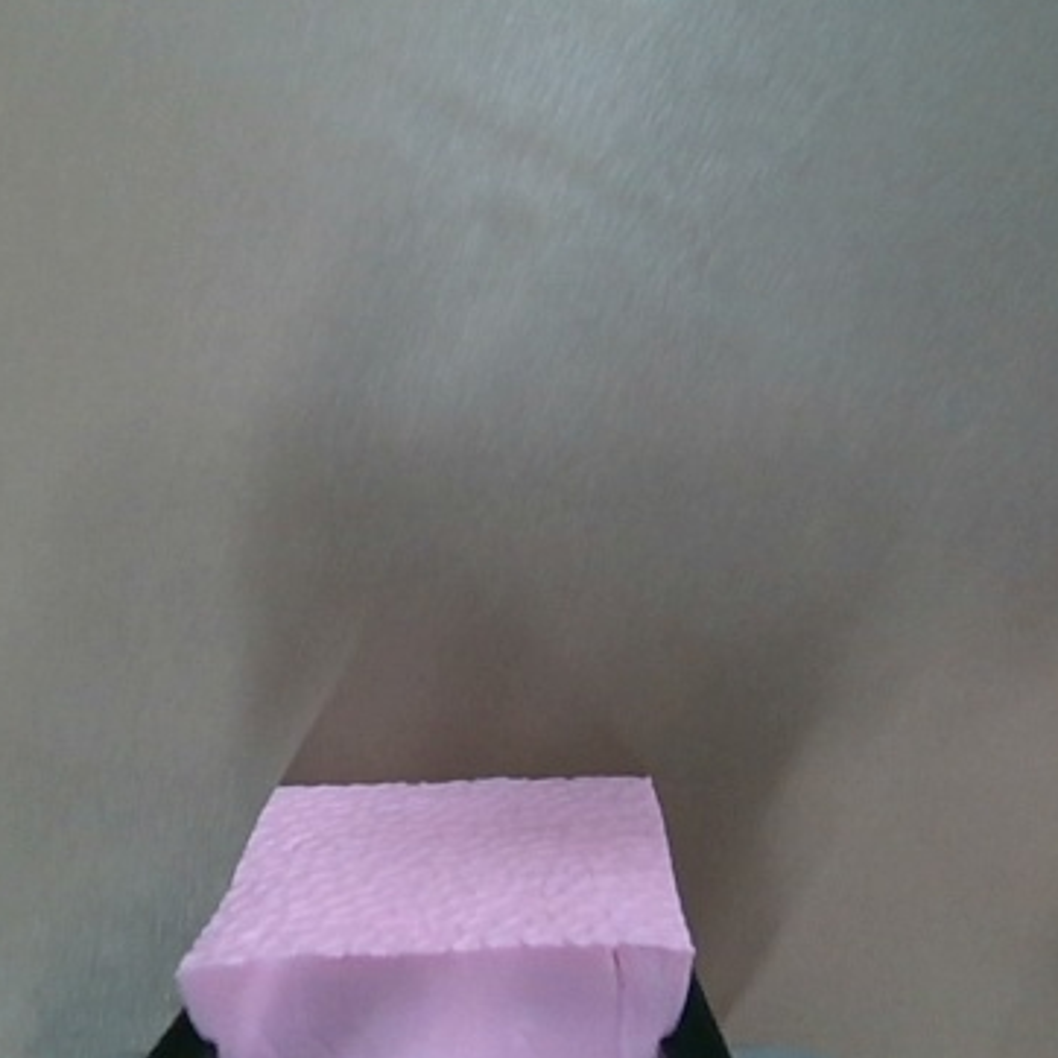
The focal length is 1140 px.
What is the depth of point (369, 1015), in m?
0.125
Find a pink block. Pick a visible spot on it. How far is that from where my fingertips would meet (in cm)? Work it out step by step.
Where the fingertips would meet: at (455, 986), depth ≈ 16.4 cm
Pink block: at (436, 980), depth ≈ 12.5 cm
Ahead = object depth − fingertip depth = 12.5 − 16.4 = -3.9 cm
Right of the fingertips ≈ 0.1 cm
Down from the fingertips ≈ -1.5 cm
Straight-line distance = √(ahead² + right² + down²) = √((-3.9)² + 0.1² + (-1.5)²) = 4.2 cm
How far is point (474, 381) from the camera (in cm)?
17.4
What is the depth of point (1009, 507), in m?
0.177
